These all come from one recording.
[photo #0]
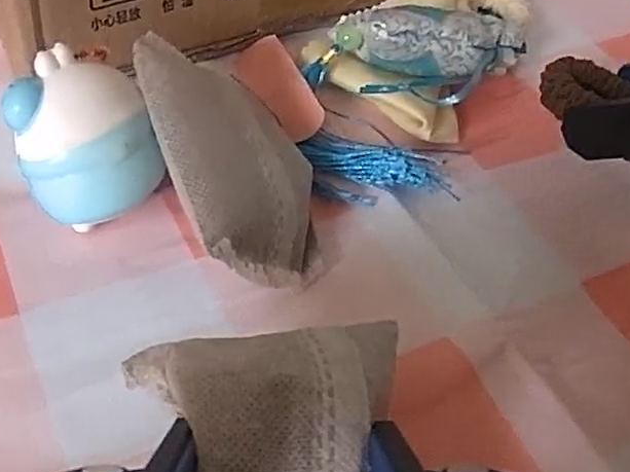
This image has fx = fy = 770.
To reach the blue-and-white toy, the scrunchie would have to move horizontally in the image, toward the left.
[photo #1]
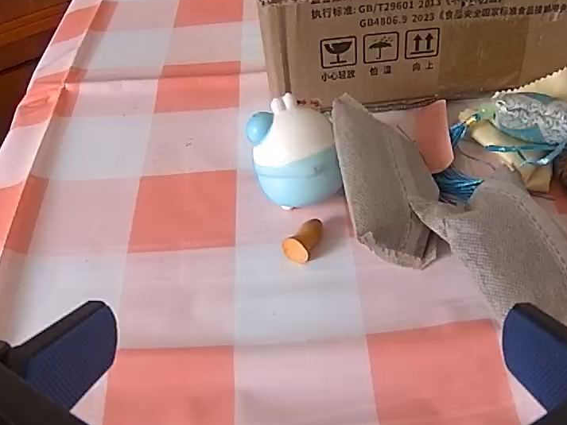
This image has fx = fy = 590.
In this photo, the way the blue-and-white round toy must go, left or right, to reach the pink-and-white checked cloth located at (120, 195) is left.
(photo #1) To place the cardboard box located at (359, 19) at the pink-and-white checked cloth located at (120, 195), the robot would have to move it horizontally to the left in the image.
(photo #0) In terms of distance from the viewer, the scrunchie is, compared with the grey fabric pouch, farther.
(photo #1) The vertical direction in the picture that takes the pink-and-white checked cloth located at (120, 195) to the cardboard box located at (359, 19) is up.
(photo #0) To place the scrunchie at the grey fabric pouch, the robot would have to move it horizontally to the left in the image.
